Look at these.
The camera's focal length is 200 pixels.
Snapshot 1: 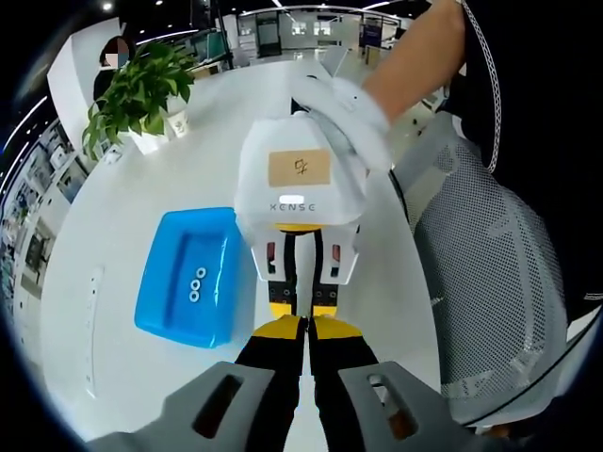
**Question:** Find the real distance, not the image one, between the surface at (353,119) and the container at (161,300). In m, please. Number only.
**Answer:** 0.291

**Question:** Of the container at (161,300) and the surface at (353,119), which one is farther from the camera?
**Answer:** container at (161,300)

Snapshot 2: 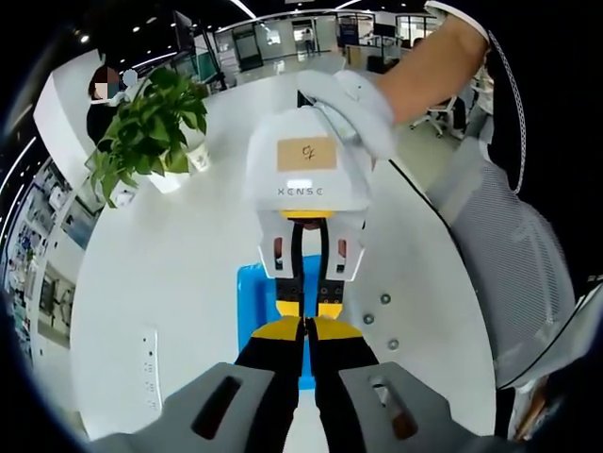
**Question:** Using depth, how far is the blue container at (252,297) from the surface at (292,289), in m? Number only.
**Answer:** 0.138

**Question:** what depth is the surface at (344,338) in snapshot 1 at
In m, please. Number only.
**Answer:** 0.078

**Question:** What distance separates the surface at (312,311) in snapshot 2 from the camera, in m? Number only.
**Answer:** 0.265

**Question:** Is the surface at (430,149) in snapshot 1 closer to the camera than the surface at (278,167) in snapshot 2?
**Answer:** no

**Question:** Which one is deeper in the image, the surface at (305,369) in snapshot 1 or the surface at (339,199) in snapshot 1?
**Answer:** surface at (305,369) in snapshot 1

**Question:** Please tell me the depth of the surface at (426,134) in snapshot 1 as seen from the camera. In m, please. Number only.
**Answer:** 0.258

